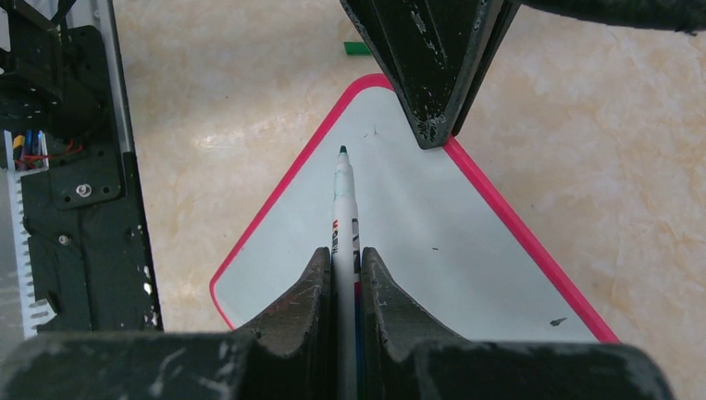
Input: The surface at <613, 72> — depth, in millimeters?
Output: The camera is 437 mm from the surface at <613, 72>.
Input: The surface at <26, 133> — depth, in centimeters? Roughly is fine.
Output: I'd say 43 cm.
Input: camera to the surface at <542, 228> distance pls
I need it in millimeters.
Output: It's about 412 mm away.
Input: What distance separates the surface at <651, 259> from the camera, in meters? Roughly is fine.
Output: Close to 0.41 m.
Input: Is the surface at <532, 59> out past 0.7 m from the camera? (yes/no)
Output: No
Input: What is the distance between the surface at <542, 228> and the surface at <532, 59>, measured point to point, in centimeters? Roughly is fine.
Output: About 19 cm apart.
